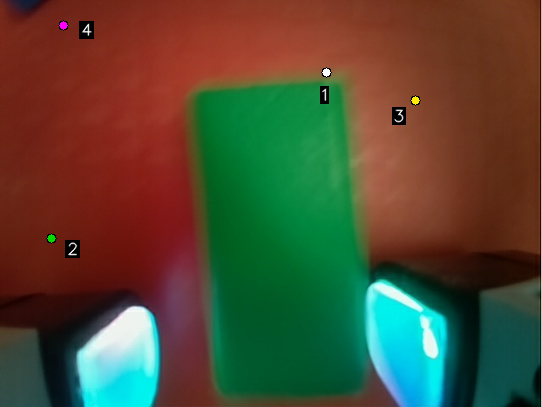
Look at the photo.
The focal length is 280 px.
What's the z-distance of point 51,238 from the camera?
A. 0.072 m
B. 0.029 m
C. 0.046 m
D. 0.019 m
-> A
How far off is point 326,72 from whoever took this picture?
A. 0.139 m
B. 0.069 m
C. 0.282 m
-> B
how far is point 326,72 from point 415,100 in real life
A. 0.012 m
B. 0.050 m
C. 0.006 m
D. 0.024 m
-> D
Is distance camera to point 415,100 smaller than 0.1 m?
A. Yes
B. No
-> A
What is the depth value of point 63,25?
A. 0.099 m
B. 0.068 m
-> B
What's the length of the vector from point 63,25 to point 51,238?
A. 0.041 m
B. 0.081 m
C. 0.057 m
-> C
